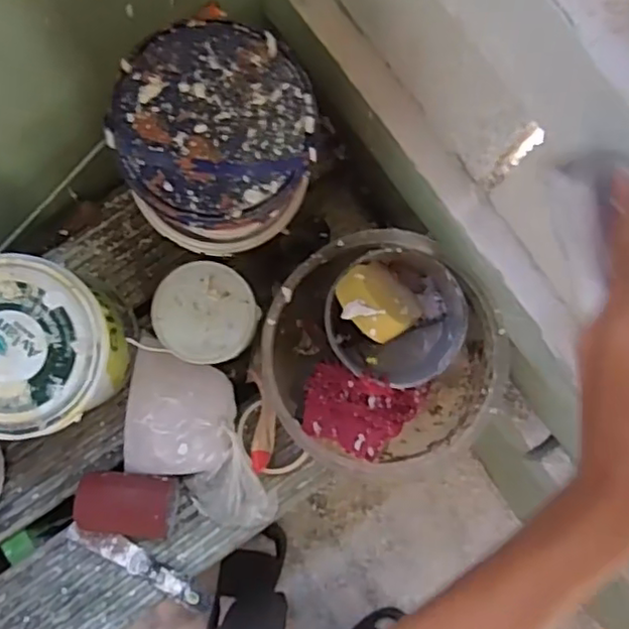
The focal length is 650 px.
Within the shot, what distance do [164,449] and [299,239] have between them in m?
0.29

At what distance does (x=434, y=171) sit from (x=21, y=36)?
37.1 centimetres

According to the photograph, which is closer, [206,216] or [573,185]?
[573,185]

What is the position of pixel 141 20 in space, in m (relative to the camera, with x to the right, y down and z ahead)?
(-0.158, -0.269, 0.597)

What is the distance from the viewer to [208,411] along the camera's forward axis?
2.454ft

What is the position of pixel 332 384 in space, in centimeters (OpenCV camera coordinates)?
(1.9, 7.6, 70.6)

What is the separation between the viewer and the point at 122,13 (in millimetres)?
580

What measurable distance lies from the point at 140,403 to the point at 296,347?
202 millimetres

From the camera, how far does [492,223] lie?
1.953 ft

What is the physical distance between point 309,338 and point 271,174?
0.36 meters

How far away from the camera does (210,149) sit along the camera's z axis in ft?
1.60

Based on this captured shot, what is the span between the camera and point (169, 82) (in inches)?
18.89

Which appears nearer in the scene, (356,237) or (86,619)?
(356,237)

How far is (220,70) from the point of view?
0.48 metres

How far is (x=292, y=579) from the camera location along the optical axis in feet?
4.29

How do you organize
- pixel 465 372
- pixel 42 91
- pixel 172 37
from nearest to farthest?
pixel 172 37 → pixel 42 91 → pixel 465 372

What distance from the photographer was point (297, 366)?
827 millimetres

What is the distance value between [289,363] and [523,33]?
0.54 metres

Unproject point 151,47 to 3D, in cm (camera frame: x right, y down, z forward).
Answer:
(-12.0, -19.6, 47.9)

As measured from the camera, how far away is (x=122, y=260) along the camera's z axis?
0.84 m

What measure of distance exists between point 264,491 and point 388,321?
11.65 inches

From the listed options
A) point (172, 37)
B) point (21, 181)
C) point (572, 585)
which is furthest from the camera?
point (21, 181)

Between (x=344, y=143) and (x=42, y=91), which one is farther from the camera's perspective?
(x=344, y=143)
